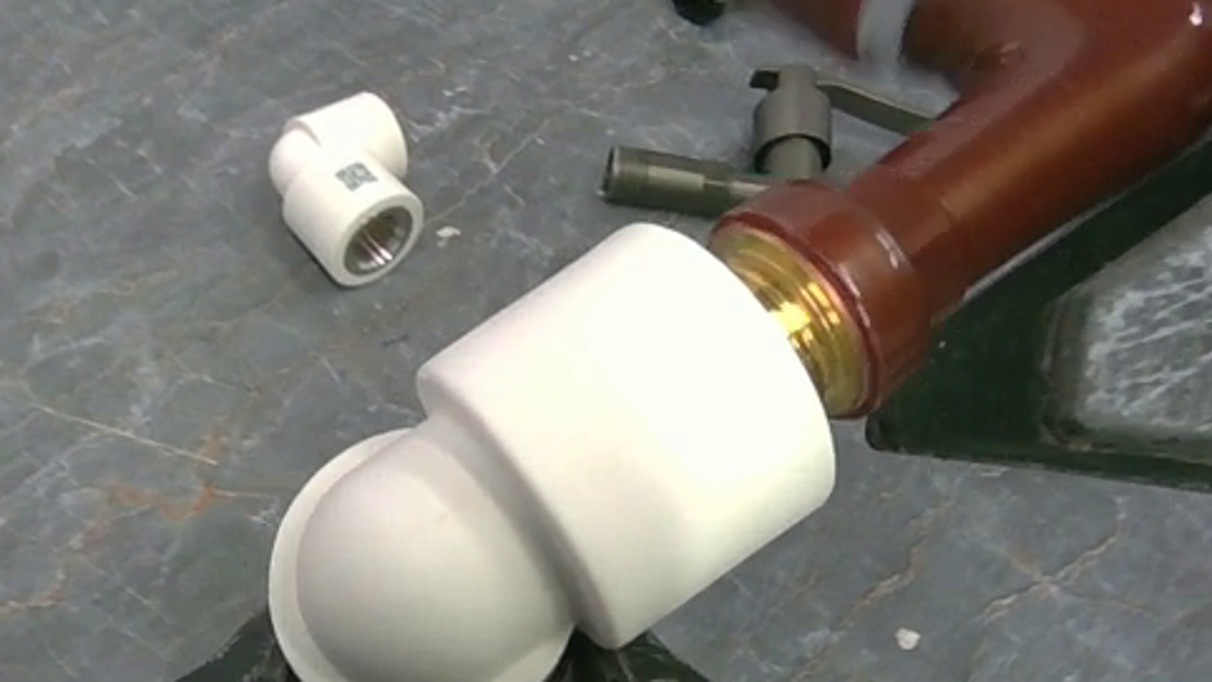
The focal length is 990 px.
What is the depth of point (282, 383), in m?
0.313
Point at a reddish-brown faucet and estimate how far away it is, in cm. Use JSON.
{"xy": [1087, 31], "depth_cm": 10.7}
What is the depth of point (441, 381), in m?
0.104
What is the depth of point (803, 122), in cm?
36.6
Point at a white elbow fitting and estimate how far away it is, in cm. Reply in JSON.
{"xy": [624, 434], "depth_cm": 9.5}
